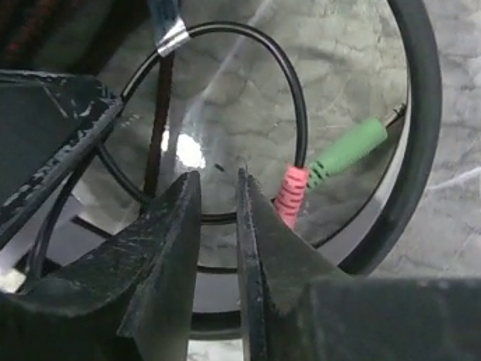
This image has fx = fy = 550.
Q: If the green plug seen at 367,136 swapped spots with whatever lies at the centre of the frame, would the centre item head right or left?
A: right
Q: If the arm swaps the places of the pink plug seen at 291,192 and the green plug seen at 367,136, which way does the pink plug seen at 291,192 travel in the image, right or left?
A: right
